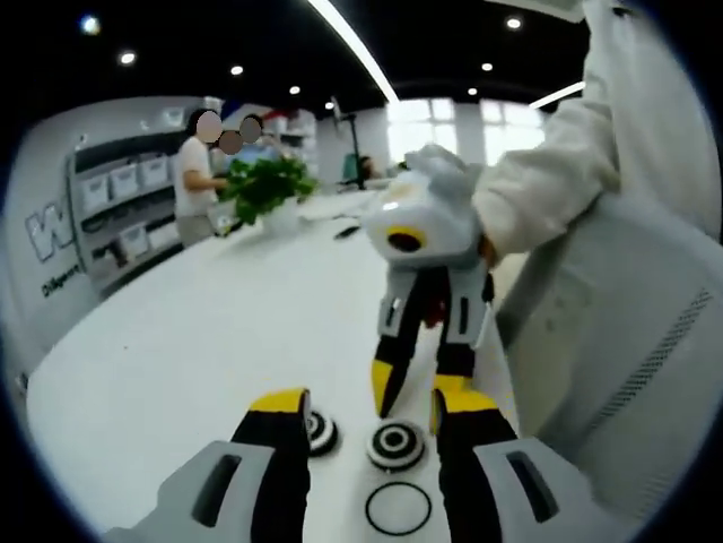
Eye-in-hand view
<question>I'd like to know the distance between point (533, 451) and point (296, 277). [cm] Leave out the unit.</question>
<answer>46.2</answer>
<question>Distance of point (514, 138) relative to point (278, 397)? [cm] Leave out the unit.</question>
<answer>551.2</answer>
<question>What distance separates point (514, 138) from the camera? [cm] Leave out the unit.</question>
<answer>364.1</answer>
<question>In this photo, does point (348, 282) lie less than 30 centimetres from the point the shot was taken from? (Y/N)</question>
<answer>N.</answer>
